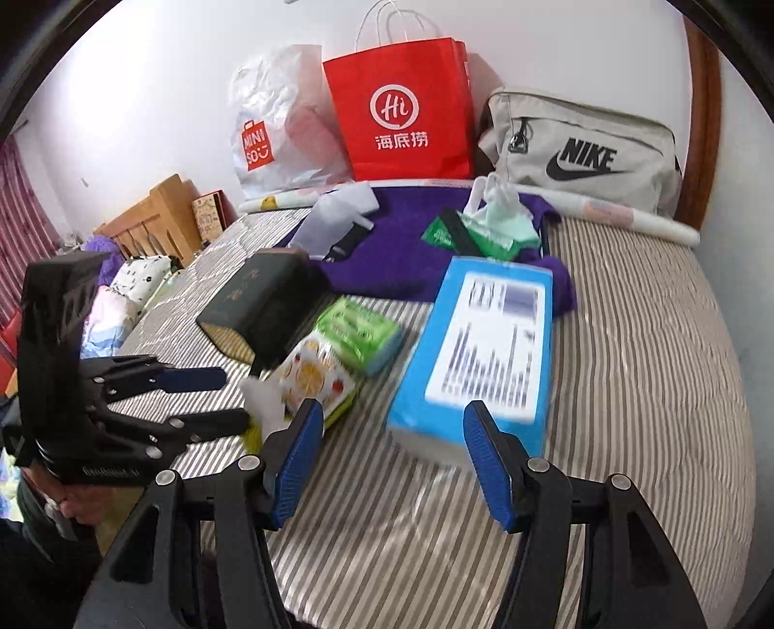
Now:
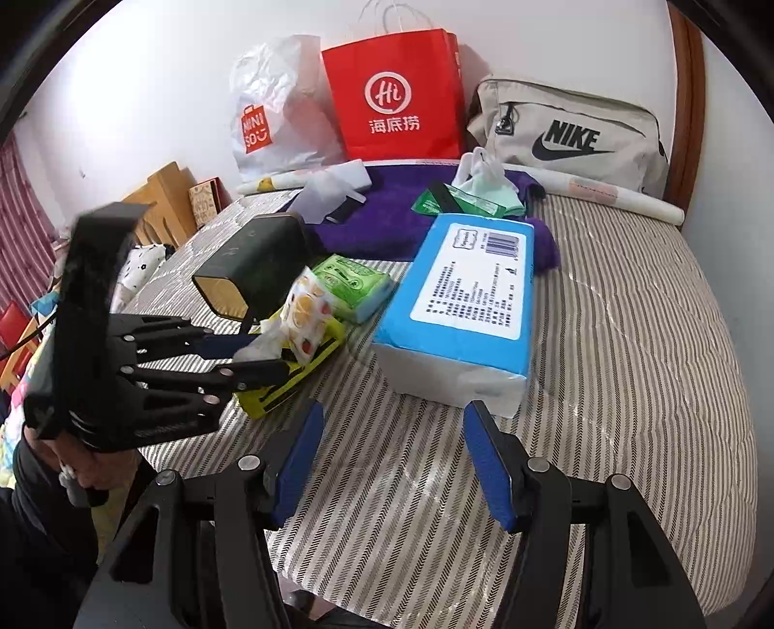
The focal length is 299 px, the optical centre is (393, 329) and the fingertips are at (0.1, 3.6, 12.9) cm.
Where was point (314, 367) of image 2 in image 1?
[327, 426]
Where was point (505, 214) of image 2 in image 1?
[520, 248]
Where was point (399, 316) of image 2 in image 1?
[413, 392]
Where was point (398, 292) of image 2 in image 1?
[412, 355]
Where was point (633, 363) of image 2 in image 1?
[644, 414]
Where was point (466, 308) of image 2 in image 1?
[482, 384]
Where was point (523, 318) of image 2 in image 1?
[540, 396]
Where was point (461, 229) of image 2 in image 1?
[477, 280]
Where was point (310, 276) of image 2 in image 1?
[318, 336]
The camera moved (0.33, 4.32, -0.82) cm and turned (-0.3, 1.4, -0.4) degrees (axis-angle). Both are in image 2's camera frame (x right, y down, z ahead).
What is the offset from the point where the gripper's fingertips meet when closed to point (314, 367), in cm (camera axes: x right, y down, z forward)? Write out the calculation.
In image 1: (327, 426)
Lens distortion: too large to triangulate
Estimated depth ≈ 22.0 cm
Right of the camera ≈ -6.0 cm
Down from the camera ≈ 2.9 cm
Offset = (right, down, depth) - fingertips = (-6.0, 2.9, 22.0) - (0.1, 3.6, 12.9) = (-6.1, -0.7, 9.1) cm
Between the fingers? no
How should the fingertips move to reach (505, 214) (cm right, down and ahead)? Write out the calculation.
In image 1: (520, 248)
Lens distortion: too large to triangulate
Estimated depth ≈ 29.9 cm
Right of the camera ≈ 12.5 cm
Down from the camera ≈ -12.8 cm
Offset = (right, down, depth) - fingertips = (12.5, -12.8, 29.9) - (0.1, 3.6, 12.9) = (12.4, -16.4, 17.0) cm
Between the fingers? no
